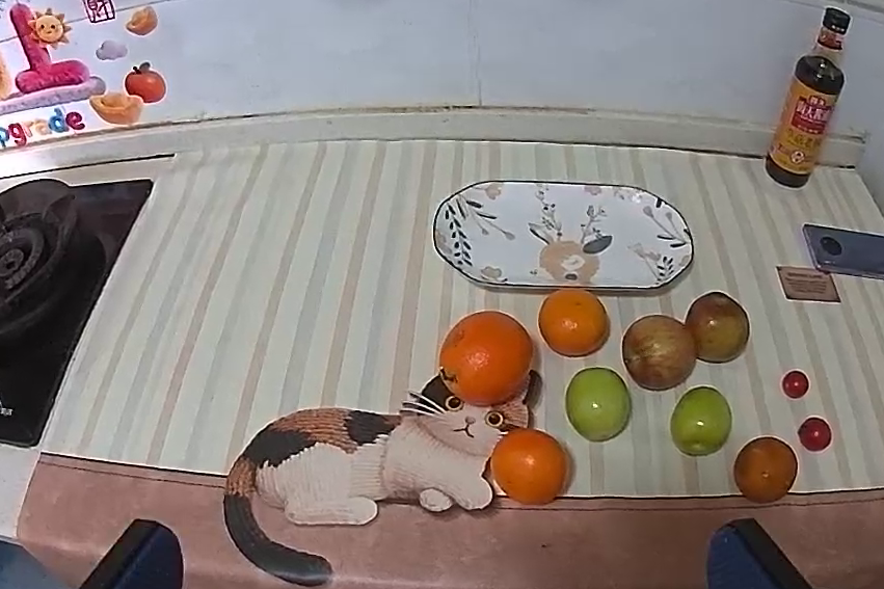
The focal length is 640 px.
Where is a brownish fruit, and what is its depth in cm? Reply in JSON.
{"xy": [660, 354], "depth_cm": 52.4}
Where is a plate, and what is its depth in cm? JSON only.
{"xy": [516, 233], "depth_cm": 67.6}
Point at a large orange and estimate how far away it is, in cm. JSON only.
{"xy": [487, 354], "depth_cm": 51.6}
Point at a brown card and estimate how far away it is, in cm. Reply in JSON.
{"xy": [804, 284], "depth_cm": 62.8}
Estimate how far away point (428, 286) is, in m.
0.645
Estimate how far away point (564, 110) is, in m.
0.752
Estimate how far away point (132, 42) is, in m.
0.678
